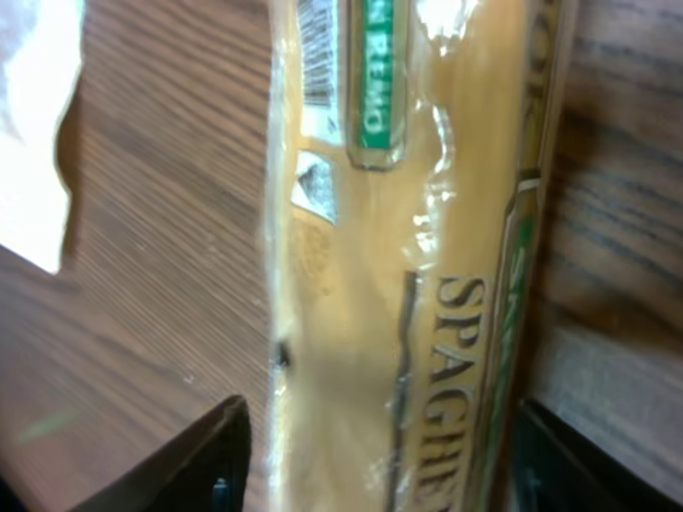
how far should the hand go to the side and up or down to be in front of the printed barcode near [320, 56]
Answer in centimetres. Positive means right and down.
Answer:
[-1.0, -6.9]
how far should the hand go to the side and up or down to be in front of the packet near [416, 111]
Answer in centimetres. Positive means right and down.
Answer:
[0.6, -6.1]
